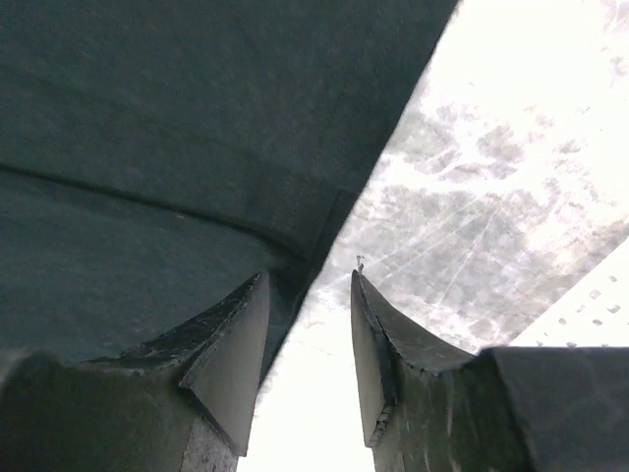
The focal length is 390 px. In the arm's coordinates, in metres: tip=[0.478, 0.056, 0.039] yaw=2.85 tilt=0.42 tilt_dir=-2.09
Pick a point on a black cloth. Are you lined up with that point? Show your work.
Black cloth: at (193, 143)
Spot straight below the gripper: (305, 251)
Gap right in the picture ≈ -0.042 m
Gap up in the picture ≈ 0.049 m
Picture right, in the arm's axes = (cos(yaw), sin(yaw)) = (cos(2.85), sin(2.85)) = (-0.958, 0.287)
Picture up, in the arm's axes = (-sin(yaw), cos(yaw)) = (-0.287, -0.958)
Move = gap right × picture right + gap up × picture up = -0.042 × (-0.958, 0.287) + 0.049 × (-0.287, -0.958) = (0.026, -0.059) m
Goal = tip + move = (0.478, 0.056) + (0.026, -0.059) = (0.504, -0.003) m
Length of the move = √(0.026² + (-0.059)²) = 0.064 m
Lined up (within 0.02 m)? 0.064 ≥ 0.02, so no
